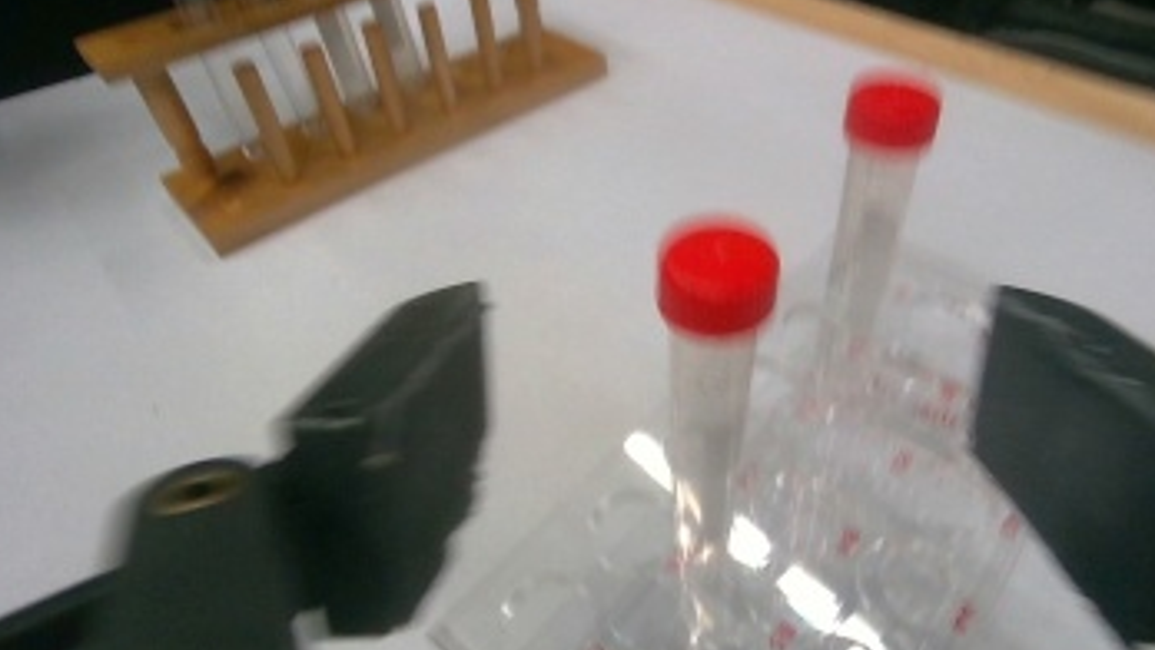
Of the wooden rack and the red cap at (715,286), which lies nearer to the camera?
red cap

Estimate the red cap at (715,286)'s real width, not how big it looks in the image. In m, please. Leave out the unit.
0.019

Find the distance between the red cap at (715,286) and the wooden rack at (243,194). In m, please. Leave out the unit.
0.310

